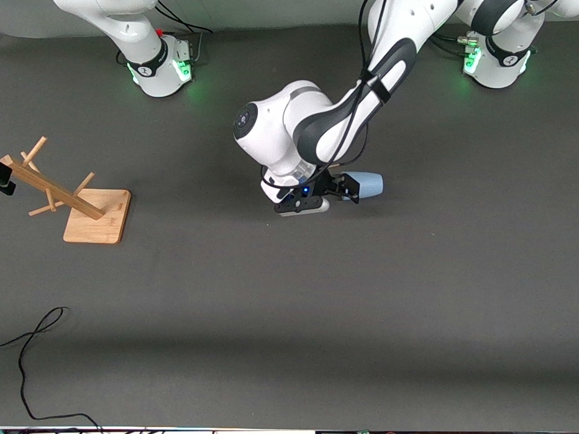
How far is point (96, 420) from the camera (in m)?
0.95
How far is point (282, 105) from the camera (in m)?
0.71
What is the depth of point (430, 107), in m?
1.22
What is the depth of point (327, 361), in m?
0.98
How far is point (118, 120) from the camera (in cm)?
124.4
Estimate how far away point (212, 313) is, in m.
1.03
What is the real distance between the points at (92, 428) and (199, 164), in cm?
70.8
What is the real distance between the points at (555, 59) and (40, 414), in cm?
171.3
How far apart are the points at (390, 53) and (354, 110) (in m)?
0.10
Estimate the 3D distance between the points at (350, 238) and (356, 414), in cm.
42.4
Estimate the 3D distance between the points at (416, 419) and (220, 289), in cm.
56.4
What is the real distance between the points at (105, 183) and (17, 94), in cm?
47.6
